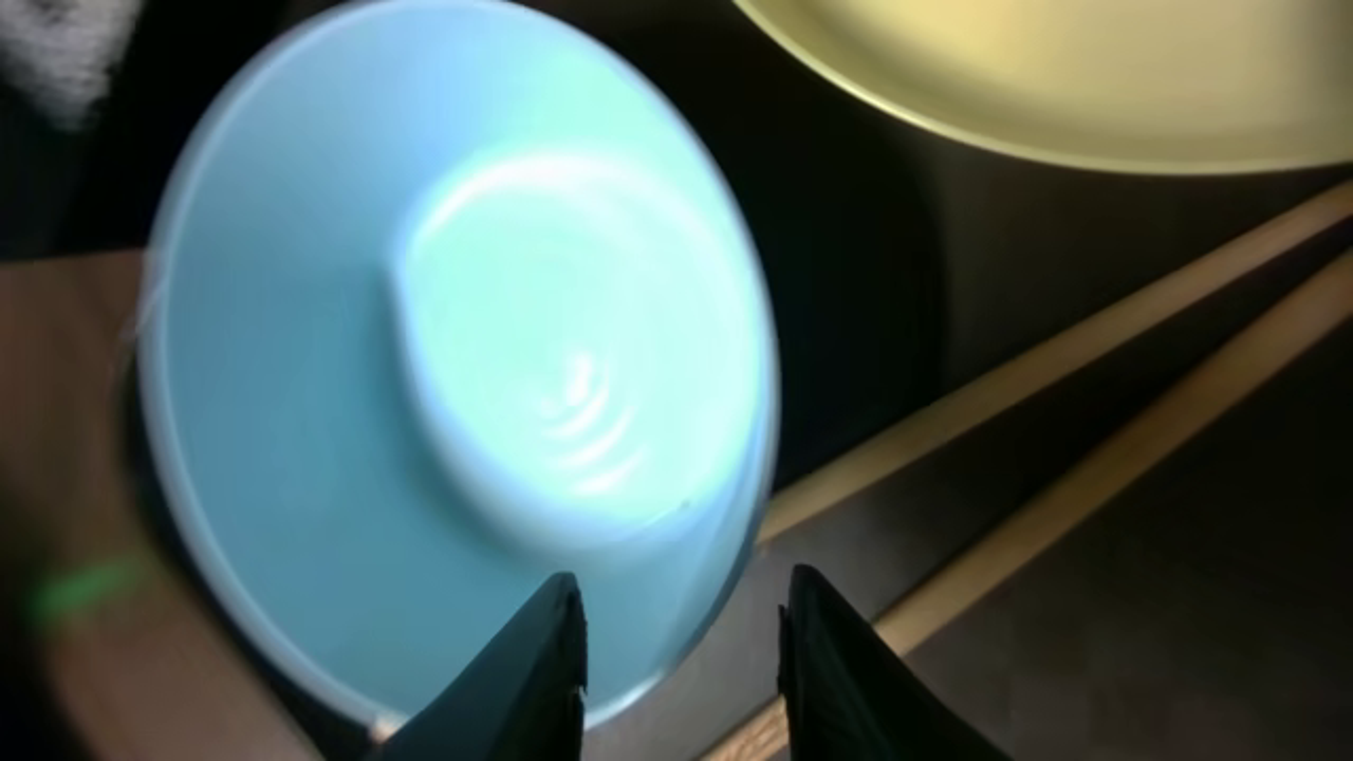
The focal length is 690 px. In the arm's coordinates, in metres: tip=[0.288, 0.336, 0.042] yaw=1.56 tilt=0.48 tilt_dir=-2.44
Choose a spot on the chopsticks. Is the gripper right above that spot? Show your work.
Chopsticks: at (1100, 470)
Where the gripper would land: (695, 596)
Gap right in the image ≈ 0.063 m
Gap up in the image ≈ 0.018 m
Image right, in the arm's axes = (cos(yaw), sin(yaw)) = (cos(1.56), sin(1.56)) = (0.011, 1.000)
Image up, in the arm's axes = (-sin(yaw), cos(yaw)) = (-1.000, 0.011)
Move = gap right × image right + gap up × image up = 0.063 × (0.011, 1.000) + 0.018 × (-1.000, 0.011) = (-0.017, 0.063) m
Goal = tip + move = (0.288, 0.336) + (-0.017, 0.063) = (0.271, 0.399) m
Distance to move = √((-0.017)² + 0.063²) = 0.065 m
Lined up (within 0.02 m)? 0.065 ≥ 0.02, so no
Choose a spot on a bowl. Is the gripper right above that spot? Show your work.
Bowl: at (455, 360)
Where the gripper would land: (695, 596)
Gap right in the image ≈ -0.069 m
Gap up in the image ≈ 0.033 m
Image right, in the arm's axes = (cos(yaw), sin(yaw)) = (cos(1.56), sin(1.56)) = (0.011, 1.000)
Image up, in the arm's axes = (-sin(yaw), cos(yaw)) = (-1.000, 0.011)
Move = gap right × image right + gap up × image up = -0.069 × (0.011, 1.000) + 0.033 × (-1.000, 0.011) = (-0.034, -0.069) m
Goal = tip + move = (0.288, 0.336) + (-0.034, -0.069) = (0.254, 0.267) m
Distance to move = √((-0.034)² + (-0.069)²) = 0.077 m
Lined up (within 0.02 m)? 0.077 ≥ 0.02, so no
